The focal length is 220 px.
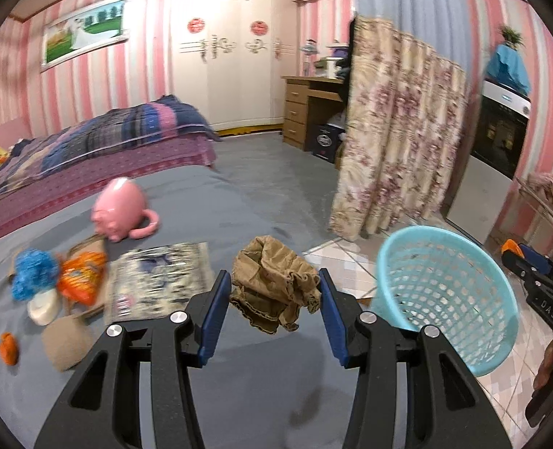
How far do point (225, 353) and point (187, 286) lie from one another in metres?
0.073

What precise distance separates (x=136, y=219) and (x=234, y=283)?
24.7cm

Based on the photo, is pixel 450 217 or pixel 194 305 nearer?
pixel 194 305

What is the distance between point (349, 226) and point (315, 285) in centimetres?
86.3

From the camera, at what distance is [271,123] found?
104.21 inches

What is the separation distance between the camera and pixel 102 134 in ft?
2.683

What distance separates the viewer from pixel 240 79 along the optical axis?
2.146m

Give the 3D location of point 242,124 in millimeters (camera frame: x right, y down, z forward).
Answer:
(-403, -1200, 2476)

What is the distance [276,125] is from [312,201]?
1791 mm

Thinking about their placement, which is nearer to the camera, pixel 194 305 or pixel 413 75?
pixel 194 305

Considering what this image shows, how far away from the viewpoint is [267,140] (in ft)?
7.618

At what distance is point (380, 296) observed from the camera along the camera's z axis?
0.699 feet

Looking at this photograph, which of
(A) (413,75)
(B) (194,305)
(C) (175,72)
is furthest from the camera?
(C) (175,72)

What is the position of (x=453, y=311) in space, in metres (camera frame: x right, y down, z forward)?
(0.329, 0.163, 0.293)

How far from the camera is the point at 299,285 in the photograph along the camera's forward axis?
9.7 centimetres

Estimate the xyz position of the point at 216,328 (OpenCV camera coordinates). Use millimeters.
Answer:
(-24, 42, 80)

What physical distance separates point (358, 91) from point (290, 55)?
2302 millimetres

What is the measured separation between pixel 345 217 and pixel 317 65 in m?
1.903

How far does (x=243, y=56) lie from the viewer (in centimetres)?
199.6

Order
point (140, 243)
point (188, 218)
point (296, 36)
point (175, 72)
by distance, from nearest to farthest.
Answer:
point (140, 243) → point (188, 218) → point (175, 72) → point (296, 36)

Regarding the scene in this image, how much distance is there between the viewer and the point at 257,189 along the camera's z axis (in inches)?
55.98

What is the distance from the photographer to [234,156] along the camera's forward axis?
1.902 m
